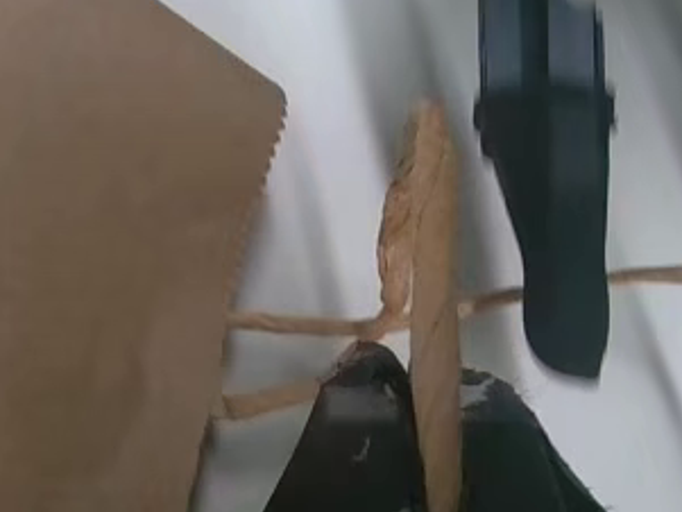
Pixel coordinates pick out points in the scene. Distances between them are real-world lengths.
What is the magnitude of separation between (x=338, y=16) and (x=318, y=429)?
117mm

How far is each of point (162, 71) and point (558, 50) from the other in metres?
0.057

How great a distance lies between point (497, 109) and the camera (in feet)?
0.432

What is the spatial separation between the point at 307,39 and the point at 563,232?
6.6 centimetres

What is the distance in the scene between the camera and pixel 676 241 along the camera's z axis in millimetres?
183

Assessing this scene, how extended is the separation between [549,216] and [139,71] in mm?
63

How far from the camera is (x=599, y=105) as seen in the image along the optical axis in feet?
0.432

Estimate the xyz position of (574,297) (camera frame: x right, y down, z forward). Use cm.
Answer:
(3.6, 0.7, 13.8)

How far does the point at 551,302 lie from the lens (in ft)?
0.451

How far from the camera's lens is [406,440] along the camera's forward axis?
7.2 centimetres

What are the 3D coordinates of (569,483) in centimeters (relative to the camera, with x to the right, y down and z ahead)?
(1.8, 1.8, 6.9)

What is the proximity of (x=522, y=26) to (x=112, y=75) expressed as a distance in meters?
0.058

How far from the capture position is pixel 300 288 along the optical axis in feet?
0.477

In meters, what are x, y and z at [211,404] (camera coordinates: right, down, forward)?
(-0.018, 0.021, 0.125)

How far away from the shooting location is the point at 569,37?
0.130 meters

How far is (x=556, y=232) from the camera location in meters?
0.133

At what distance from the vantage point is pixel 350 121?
0.538 ft
